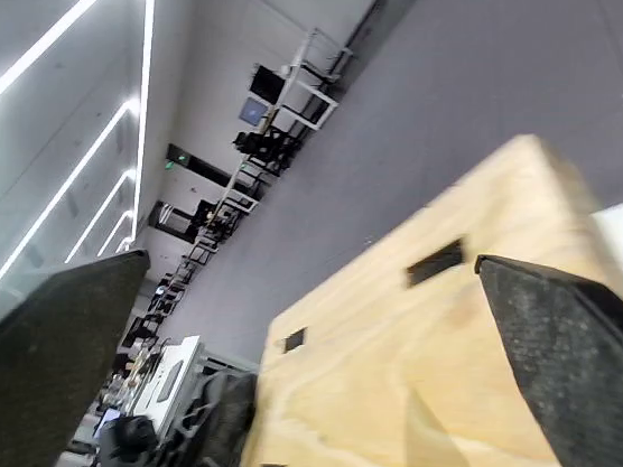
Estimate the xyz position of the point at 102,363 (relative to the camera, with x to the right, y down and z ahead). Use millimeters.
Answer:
(-47, 29, 76)

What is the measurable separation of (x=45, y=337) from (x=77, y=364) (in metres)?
0.012

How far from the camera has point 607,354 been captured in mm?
55

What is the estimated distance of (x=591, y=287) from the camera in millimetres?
64

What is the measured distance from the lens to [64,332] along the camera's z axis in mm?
63

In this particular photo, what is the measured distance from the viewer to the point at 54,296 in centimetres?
6.2

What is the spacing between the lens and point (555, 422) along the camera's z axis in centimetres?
6.4

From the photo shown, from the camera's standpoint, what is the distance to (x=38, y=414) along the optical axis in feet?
0.189

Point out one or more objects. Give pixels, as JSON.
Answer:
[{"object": "board", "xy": [408, 355]}]

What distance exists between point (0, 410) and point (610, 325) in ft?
0.319

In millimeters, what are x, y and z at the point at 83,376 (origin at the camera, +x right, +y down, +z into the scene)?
(-47, 29, 70)

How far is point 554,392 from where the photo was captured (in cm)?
6.6

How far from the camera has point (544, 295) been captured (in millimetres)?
70
